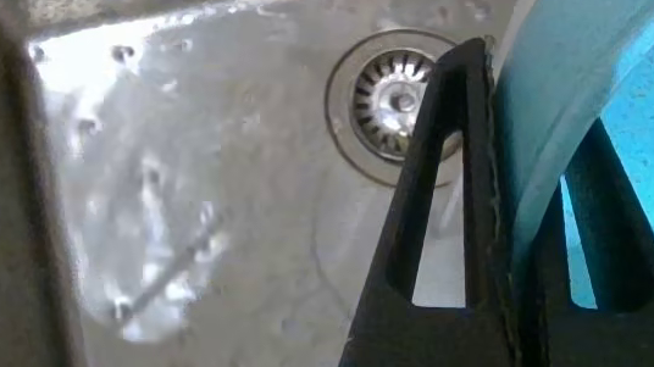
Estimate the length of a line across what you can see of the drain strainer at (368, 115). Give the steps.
Real size ≈ 9.8 cm
Edges: (350, 162), (403, 31)
Apparent size = √((403 - 350)² + (162 - 31)²) = 141 px
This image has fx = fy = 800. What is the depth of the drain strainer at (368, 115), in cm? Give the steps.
Depth = focal length × real size / apparent size = 800 × 9.8 / 141 = 55.6 cm
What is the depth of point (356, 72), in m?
0.532
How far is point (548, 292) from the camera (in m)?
0.091
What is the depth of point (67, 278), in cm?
46.6
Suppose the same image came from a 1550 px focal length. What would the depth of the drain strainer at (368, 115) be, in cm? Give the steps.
Depth = focal length × real size / apparent size = 1550 × 9.8 / 141 = 107.7 cm
